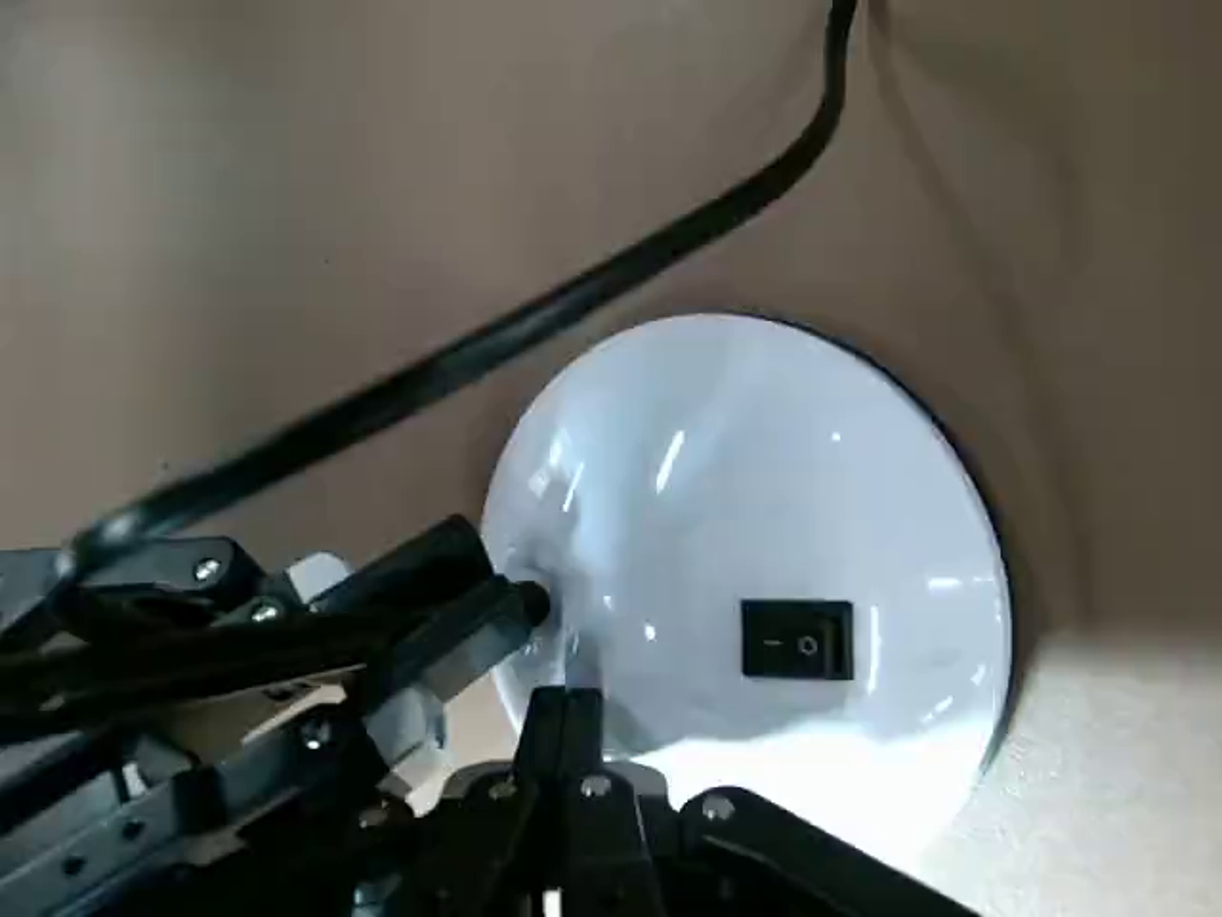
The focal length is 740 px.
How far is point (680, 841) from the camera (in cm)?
10.3
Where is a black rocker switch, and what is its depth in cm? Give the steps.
Location: (797, 639)
Edge pixels: (741, 639), (852, 639)
Size in the image = 852 - 741 = 111 px
True size ≈ 2.4 cm
Distance = focal length × true size / size in the image = 740 × 2.4 / 111 = 16.0 cm
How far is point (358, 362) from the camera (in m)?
0.262
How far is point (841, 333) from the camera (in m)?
0.171
